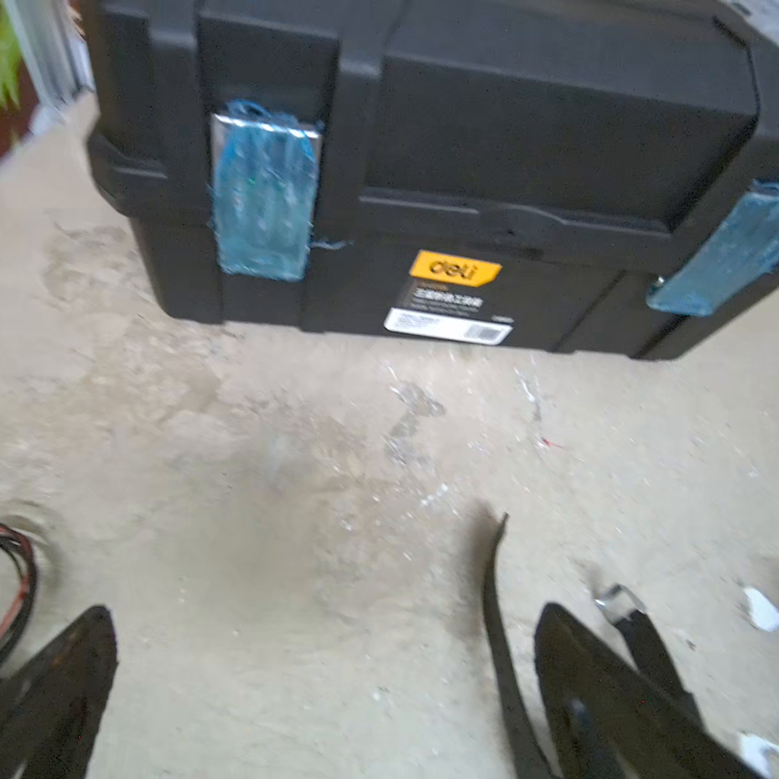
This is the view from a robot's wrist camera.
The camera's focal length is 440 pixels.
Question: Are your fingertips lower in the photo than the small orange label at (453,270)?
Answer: yep

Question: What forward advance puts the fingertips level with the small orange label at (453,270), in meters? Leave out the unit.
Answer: 0.191

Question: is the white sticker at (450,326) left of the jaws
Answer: nope

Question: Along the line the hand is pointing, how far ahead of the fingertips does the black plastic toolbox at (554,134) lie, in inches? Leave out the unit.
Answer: 6.1

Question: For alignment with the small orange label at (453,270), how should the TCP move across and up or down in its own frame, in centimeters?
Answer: right: 7.2, up: 2.8

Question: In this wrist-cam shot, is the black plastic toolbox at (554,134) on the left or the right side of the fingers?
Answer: right

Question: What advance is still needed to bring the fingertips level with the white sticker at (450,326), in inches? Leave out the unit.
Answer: 8.5

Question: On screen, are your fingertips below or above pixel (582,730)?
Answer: above

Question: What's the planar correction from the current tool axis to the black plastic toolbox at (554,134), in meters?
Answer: right: 0.099, up: 0.092

